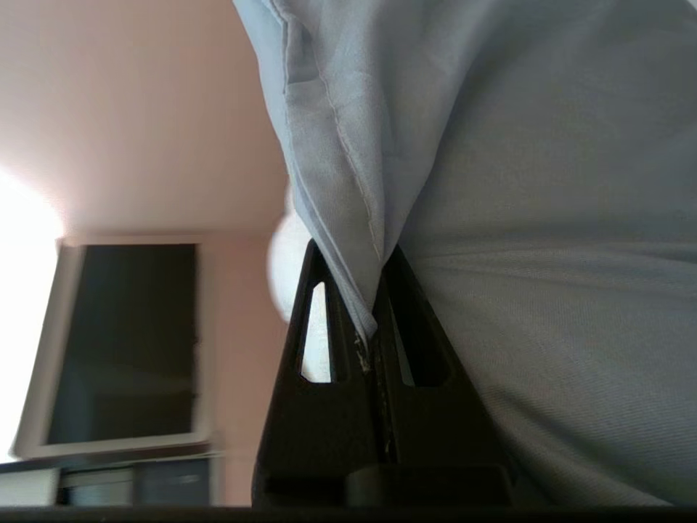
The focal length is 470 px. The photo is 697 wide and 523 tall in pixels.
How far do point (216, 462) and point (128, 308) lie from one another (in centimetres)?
102.6

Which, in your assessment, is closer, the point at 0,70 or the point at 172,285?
the point at 0,70

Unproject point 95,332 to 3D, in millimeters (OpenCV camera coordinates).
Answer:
(-1428, 399, 2556)

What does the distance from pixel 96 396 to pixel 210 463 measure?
0.69 m

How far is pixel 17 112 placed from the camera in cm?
150.0

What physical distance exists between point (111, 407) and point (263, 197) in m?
1.48

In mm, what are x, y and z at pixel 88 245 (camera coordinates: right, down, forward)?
(-1562, -98, 2725)

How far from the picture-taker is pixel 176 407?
2.48 m

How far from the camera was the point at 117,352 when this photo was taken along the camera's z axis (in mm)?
2541

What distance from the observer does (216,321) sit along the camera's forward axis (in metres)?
2.90

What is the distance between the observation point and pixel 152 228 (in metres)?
2.81

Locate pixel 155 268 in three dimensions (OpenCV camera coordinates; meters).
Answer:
(-1.223, 0.044, 2.901)

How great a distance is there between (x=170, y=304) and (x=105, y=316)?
1.194 ft

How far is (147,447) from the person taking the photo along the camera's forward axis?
2335mm

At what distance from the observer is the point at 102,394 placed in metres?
2.39

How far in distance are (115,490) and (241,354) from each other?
951mm

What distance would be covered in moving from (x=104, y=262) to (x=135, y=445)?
112.9 centimetres

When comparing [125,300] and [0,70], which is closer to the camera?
[0,70]

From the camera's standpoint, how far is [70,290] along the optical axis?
2.50 meters

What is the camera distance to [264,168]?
8.670ft
